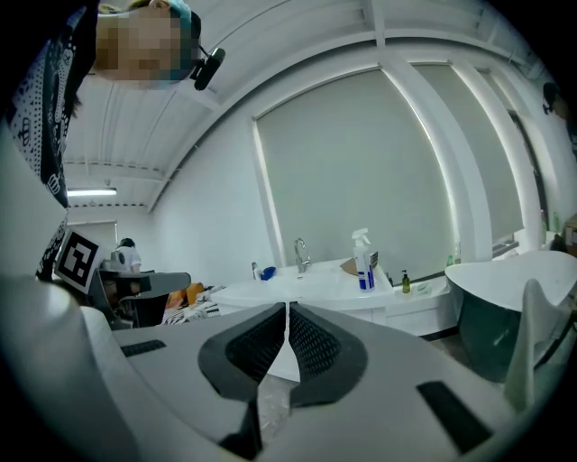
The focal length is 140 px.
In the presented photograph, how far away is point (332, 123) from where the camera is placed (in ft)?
3.288

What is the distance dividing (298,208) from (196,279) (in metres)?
1.843

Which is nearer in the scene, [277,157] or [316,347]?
[316,347]

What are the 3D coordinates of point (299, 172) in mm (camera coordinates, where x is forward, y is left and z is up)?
(1172, -101, 566)

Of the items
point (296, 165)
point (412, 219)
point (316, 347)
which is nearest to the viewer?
point (316, 347)

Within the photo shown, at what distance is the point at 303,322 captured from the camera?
87 millimetres

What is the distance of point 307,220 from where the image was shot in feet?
3.847

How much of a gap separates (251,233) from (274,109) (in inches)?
57.36

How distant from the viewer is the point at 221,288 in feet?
4.512

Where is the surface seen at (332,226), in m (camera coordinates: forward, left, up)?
(1.087, -0.360, 0.061)

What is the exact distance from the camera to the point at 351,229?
102.3 centimetres

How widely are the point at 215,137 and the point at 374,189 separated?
198.9 cm

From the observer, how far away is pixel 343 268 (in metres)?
0.784

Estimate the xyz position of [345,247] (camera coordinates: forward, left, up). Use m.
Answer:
(1.047, -0.464, -0.109)

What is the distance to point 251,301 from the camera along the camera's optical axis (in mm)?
623

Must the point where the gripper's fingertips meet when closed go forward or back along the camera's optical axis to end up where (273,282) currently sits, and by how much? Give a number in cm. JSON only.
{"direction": "forward", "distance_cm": 81.9}

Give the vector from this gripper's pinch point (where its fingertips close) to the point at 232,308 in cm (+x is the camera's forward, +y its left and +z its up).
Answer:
(63.0, 34.2, -40.2)

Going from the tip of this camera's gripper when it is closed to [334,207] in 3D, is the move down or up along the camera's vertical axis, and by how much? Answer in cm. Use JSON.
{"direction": "up", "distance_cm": 27.0}

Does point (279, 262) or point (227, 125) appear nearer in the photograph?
point (279, 262)

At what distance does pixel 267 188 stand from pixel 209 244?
39.45 inches

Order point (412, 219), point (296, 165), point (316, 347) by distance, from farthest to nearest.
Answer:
point (296, 165) → point (412, 219) → point (316, 347)

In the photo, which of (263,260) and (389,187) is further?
(263,260)

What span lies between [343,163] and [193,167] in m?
2.100

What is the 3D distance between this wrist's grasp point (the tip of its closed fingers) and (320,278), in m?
0.769

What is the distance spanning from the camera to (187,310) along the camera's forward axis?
1.027 metres

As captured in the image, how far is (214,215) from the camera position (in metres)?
1.475

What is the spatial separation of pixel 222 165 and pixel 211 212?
0.574 meters
